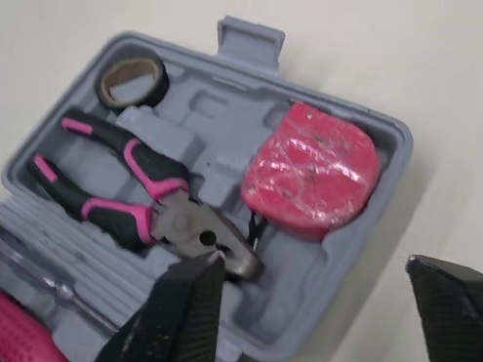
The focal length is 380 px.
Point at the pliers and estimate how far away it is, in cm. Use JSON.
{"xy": [183, 221], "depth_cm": 17.7}
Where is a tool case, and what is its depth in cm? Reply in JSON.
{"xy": [226, 100], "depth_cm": 20.9}
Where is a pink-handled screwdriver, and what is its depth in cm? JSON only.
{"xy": [17, 339], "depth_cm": 17.5}
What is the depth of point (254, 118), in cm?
20.0
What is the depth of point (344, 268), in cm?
15.6
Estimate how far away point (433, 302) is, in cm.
8.7
